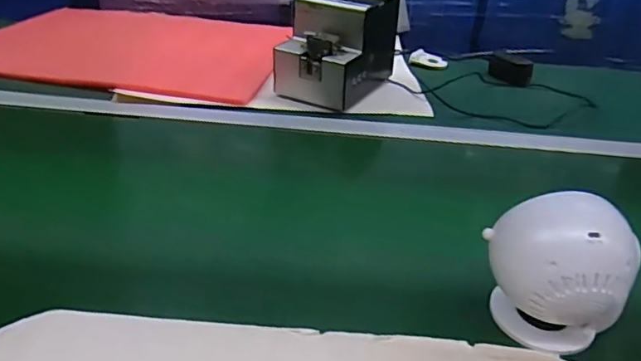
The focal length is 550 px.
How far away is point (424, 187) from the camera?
4.272 feet

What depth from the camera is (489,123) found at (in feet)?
2.715

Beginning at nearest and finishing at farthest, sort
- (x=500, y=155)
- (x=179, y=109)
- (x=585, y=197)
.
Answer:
(x=585, y=197)
(x=179, y=109)
(x=500, y=155)

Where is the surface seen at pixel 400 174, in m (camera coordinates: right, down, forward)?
(0.194, -0.014, 1.309)

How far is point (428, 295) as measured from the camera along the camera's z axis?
4.296 feet

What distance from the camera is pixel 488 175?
1249 mm

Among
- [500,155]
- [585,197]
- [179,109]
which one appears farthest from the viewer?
[500,155]

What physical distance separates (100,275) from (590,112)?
920 millimetres

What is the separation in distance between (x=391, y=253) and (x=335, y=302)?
0.181m

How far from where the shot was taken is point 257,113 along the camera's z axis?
816 millimetres

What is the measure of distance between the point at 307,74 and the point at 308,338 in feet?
1.542

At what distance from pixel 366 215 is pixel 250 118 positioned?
59.3 centimetres

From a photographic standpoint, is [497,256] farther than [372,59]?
No

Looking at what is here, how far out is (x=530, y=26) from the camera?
3.787 feet

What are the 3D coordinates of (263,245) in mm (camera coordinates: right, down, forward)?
(-136, 154, 1310)

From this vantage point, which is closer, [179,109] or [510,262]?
[510,262]

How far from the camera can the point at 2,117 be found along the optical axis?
0.831 metres

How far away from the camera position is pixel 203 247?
1.249m

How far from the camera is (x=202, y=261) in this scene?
1249mm

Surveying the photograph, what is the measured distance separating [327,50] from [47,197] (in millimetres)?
536

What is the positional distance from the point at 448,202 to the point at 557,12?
484 millimetres

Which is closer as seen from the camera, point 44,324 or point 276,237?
point 44,324

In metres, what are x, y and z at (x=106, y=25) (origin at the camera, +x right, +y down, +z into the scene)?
(-0.421, -0.306, 1.077)
